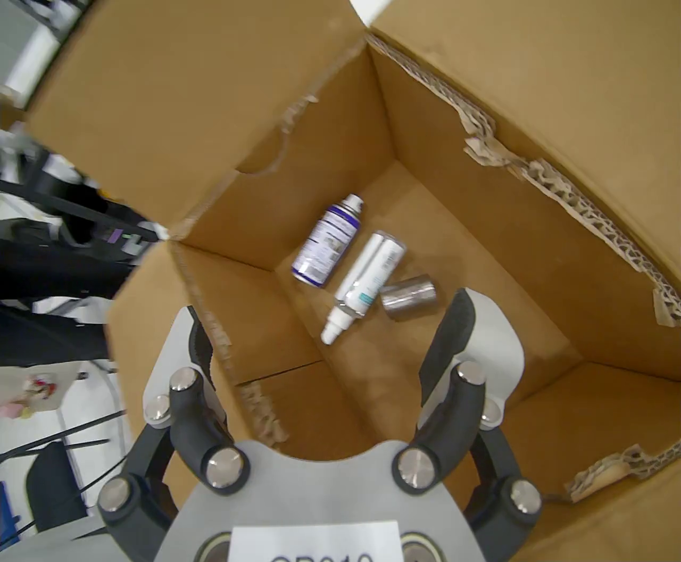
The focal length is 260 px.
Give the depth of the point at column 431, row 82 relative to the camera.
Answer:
Around 16.2 centimetres.
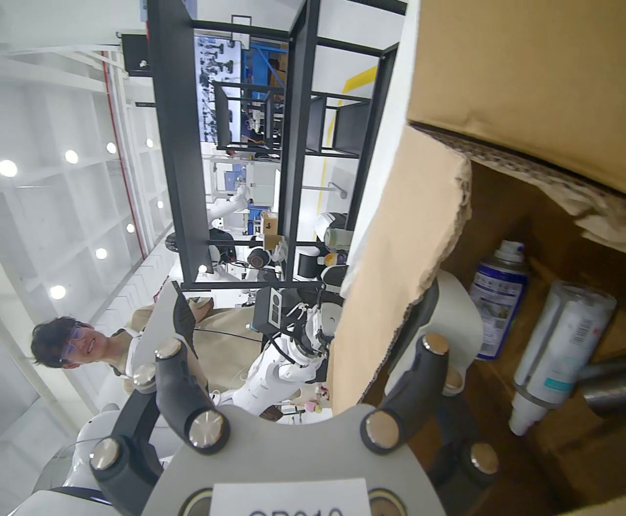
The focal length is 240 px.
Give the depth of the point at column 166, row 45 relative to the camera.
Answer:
Around 48.6 centimetres.
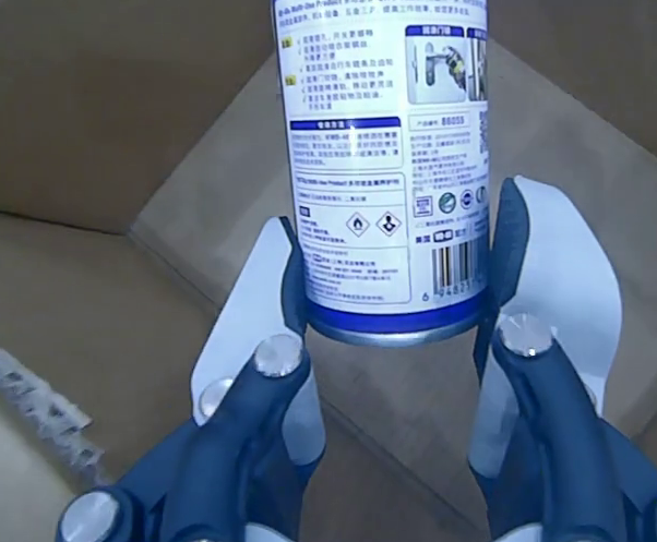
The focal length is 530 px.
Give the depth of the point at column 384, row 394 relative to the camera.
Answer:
Around 29.0 centimetres.
